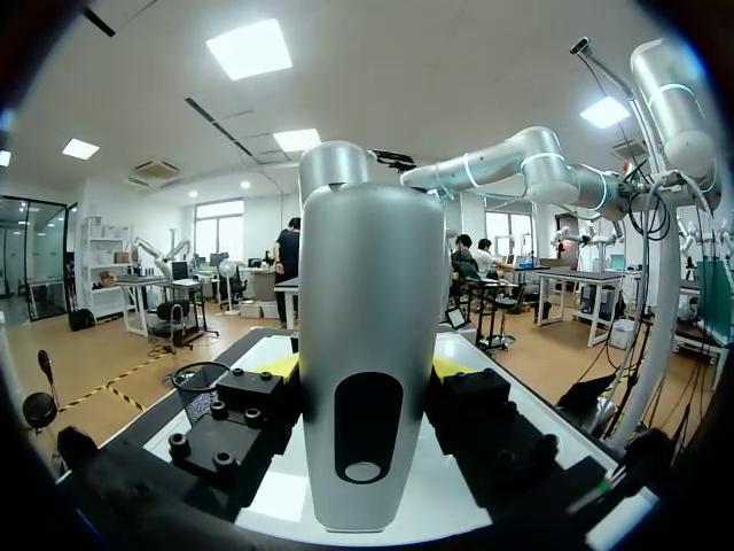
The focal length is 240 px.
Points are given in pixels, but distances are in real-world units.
What's the straight distance from pixel (496, 332) over to pixel (531, 279)?
7.4 feet.

What is the depth value of pixel (531, 279)?
13.5 feet.

Estimate the distance from the camera to pixel (274, 171).
13.0 feet.

Which of pixel (465, 265) or pixel (545, 238) is the shorter distance from the camera?
Pixel (465, 265).

What's the z-distance of pixel (204, 220) from the camera?
17.3 feet.

